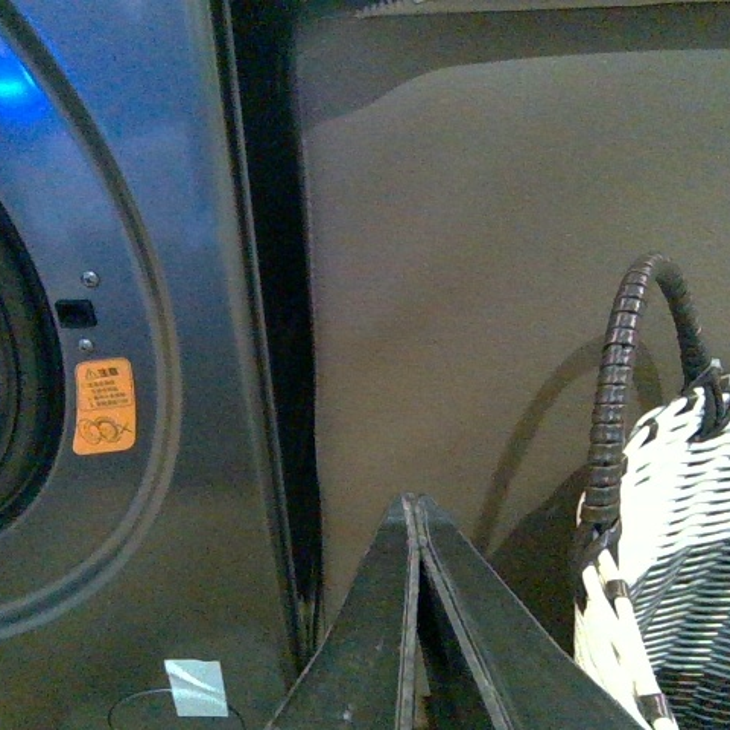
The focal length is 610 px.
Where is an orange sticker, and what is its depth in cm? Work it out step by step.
Pixel: (104, 380)
Edge pixels: (76, 406), (134, 406)
Apparent size = 134 - 76 = 58 px
Real size: about 3.3 cm
Distance = focal length * real size / apparent size = 610 * 3.3 / 58 = 34.7 cm
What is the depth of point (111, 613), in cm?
41.3
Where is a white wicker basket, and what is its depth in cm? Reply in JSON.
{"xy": [707, 609], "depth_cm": 41.3}
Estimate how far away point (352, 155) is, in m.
0.282
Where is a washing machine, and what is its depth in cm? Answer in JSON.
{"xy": [73, 516], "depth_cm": 37.5}
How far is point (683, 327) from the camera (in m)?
0.282
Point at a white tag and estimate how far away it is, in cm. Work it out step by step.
Pixel: (195, 680)
Edge pixels: (171, 688), (224, 688)
Apparent size = 224 - 171 = 53 px
Real size: about 4.0 cm
Distance = focal length * real size / apparent size = 610 * 4.0 / 53 = 46.0 cm
